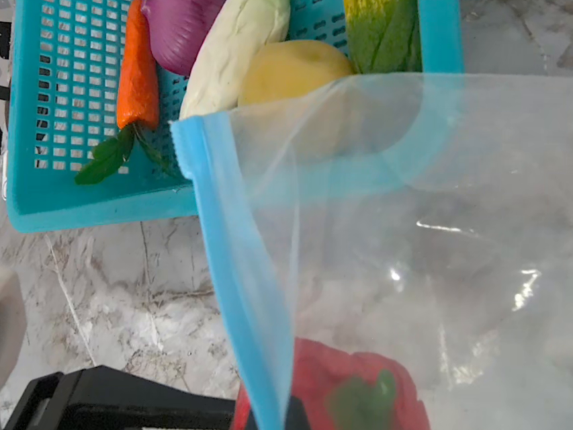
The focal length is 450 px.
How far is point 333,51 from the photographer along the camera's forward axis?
9.85 inches

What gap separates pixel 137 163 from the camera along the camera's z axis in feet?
1.302

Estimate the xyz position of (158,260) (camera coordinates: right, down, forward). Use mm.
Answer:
(-114, 35, 402)

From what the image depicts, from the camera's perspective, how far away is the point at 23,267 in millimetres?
560

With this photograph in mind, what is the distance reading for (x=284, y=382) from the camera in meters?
0.087

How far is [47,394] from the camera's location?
191 mm

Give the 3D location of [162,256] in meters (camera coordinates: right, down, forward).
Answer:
(-0.109, 0.032, 0.398)

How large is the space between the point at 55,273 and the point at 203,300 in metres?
0.242

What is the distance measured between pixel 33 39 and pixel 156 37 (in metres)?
0.127

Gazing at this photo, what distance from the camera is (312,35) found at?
0.301 m

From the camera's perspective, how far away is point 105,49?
1.318 ft

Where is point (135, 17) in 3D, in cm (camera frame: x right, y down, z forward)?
(-13.8, -16.9, 39.1)

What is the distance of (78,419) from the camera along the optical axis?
17.5 cm

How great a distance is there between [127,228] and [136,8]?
0.629ft

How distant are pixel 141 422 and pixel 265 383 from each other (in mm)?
114

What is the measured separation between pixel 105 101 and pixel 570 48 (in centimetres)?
35.6

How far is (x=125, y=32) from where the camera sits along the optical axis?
0.413 metres

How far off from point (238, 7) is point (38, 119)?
196mm
